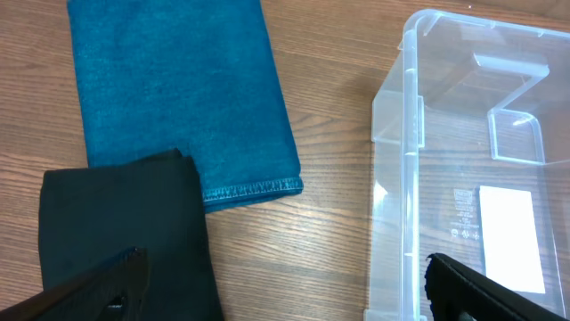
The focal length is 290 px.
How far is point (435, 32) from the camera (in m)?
0.293
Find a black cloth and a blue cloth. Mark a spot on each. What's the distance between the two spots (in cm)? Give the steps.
Black cloth: pixel (113, 209), depth ≈ 25.8 cm
Blue cloth: pixel (179, 87), depth ≈ 32.4 cm
Gap across the image ≈ 13.0 cm
Depth gap = 32.4 − 25.8 = 6.6 cm
Straight-line distance = √(gap across the image² + depth gap²) = √(13.0² + 6.6²) = 14.6 cm
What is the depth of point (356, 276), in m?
0.336
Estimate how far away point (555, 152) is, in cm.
38.2
